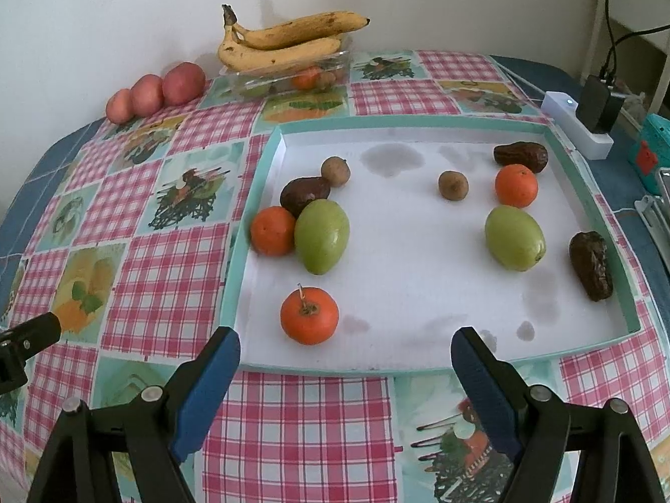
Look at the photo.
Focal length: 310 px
gripper opening for the green mango seen at <323, 226> (inches) ... 1.4
the wrinkled dark fruit seen at <588, 246> observed depth (inches) ... 6.9
the tray seen at <415, 276> depth estimate (inches) ... 8.4
